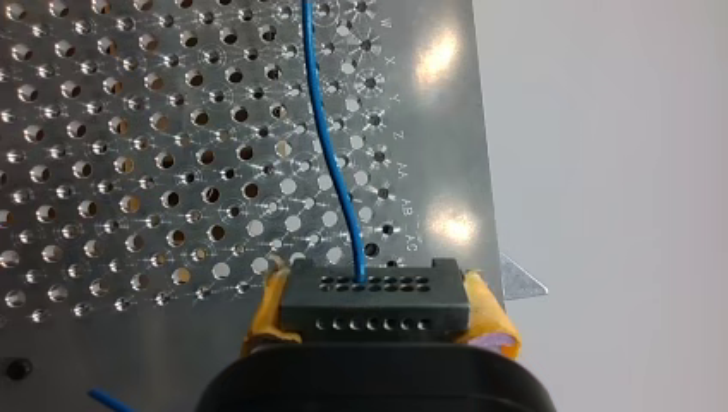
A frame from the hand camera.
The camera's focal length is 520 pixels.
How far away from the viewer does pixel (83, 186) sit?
I'd estimate 26.0 centimetres.

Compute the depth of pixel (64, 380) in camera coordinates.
26.1 centimetres, roughly.

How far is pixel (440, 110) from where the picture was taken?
About 28.5 centimetres from the camera.

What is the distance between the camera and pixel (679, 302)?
32.6 centimetres or so.

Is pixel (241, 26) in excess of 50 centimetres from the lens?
Nope

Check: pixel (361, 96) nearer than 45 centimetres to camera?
Yep

